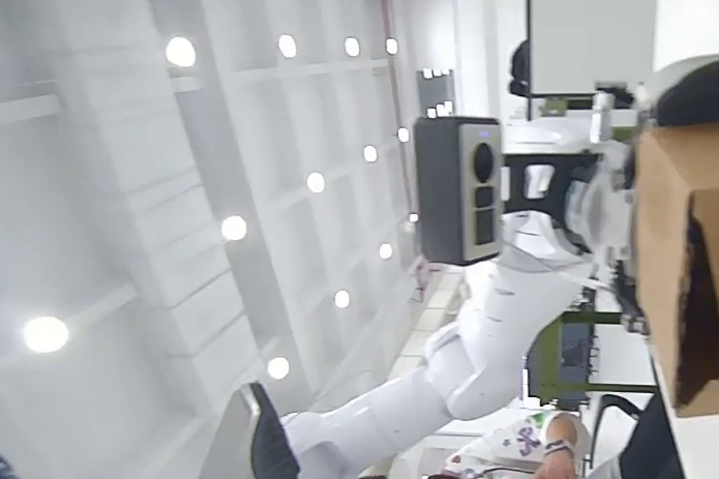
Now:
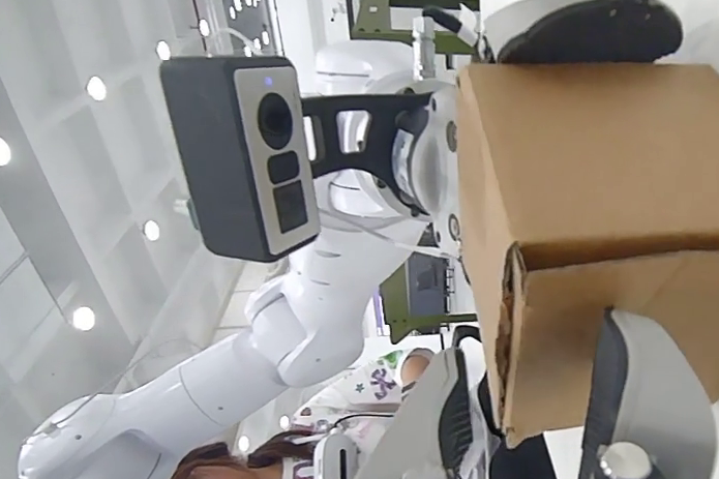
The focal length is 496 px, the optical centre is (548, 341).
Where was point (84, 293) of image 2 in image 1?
[283, 346]
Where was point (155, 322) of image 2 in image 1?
[333, 375]
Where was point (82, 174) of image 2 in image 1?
[296, 249]
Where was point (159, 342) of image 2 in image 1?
[334, 393]
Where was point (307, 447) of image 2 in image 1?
out of view
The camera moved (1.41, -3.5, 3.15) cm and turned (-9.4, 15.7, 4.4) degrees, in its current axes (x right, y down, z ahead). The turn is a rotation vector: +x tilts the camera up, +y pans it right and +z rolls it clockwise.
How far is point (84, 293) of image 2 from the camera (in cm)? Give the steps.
In image 1: (283, 346)
Lens distortion: too large to triangulate
Estimated depth ≈ 398.5 cm
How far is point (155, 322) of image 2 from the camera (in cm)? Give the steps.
In image 1: (333, 375)
Lens distortion: too large to triangulate
Estimated depth ≈ 465.8 cm
